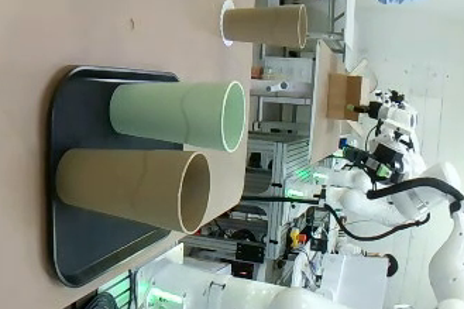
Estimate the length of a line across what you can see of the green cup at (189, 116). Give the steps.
Physical size ≈ 17.3 cm
Edges: (110, 116), (244, 116)
Size in the image = 244 − 110 = 134 px
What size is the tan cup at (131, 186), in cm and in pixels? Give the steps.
Physical size ≈ 17.3 cm
Edges: (55, 179), (209, 194)
Size in the image = √((209 − 55)² + (194 − 179)²) = 155 px
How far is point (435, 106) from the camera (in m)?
4.586
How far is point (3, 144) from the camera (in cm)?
47.4
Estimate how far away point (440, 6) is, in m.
4.337
